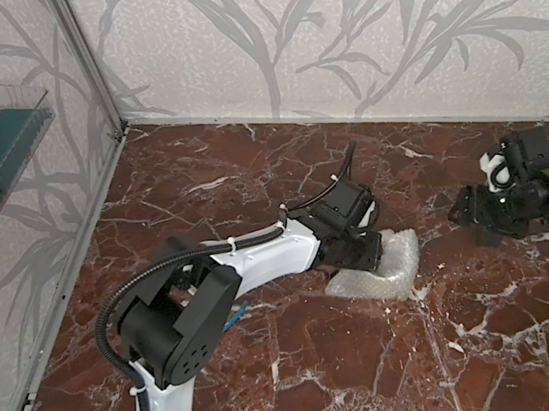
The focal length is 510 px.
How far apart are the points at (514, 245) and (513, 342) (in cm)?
20.2
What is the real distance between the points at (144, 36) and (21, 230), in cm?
45.4
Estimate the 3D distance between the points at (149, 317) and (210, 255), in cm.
8.5
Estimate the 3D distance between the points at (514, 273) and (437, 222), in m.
0.177
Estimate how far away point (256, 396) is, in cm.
83.6
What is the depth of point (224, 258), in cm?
54.1
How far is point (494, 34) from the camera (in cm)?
109.3
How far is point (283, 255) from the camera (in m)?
0.618
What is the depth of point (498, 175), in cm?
81.2
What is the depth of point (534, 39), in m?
1.106
